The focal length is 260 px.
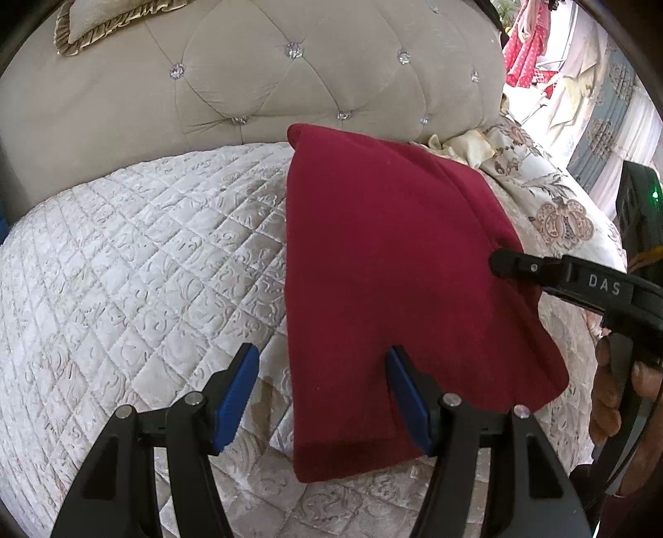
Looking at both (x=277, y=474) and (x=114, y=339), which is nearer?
(x=277, y=474)

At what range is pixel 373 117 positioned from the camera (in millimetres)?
340

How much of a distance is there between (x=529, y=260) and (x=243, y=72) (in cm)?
37.5

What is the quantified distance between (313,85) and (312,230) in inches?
10.70

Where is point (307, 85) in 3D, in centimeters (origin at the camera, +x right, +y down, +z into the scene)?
(-2.0, -27.2, 27.2)

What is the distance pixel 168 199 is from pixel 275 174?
5.02 inches

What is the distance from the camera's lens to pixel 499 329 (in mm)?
134

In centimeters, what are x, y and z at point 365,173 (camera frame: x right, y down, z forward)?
(3.2, -8.0, 17.1)

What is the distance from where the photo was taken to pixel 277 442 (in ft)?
0.426

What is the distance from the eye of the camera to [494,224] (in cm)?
16.9

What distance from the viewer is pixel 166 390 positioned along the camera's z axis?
0.135m

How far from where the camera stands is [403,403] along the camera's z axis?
0.090 m

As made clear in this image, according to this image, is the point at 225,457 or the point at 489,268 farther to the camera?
the point at 489,268

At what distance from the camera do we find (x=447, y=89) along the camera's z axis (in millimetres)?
302

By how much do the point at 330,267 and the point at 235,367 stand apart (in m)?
0.074

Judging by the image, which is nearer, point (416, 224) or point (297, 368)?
point (297, 368)

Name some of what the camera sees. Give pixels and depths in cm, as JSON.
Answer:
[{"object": "dark red garment", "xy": [385, 269], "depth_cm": 14.1}, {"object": "quilted white bed cover", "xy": [124, 257], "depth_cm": 18.7}, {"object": "tufted beige headboard", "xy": [290, 75], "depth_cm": 25.4}]

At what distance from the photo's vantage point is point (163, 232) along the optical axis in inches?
8.20
